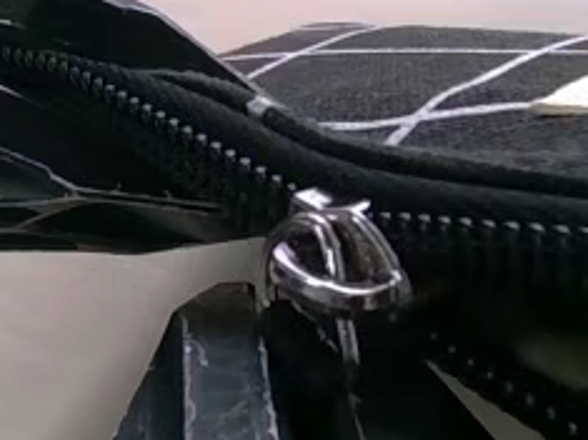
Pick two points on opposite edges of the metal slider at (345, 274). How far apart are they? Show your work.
Physical size ≈ 1.1 cm
Edge pixels: (285, 220), (385, 311)
Apparent size = √((385 - 285)² + (311 - 220)²) = 135 px
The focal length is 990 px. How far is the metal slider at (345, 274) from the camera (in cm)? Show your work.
Depth = focal length · physical size / apparent size = 990 · 1.1 / 135 = 8.1 cm
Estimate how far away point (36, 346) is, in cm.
18.7
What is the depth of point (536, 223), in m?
0.072
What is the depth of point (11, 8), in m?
0.105
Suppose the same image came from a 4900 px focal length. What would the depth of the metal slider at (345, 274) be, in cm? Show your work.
Depth = focal length · physical size / apparent size = 4900 · 1.1 / 135 = 39.9 cm
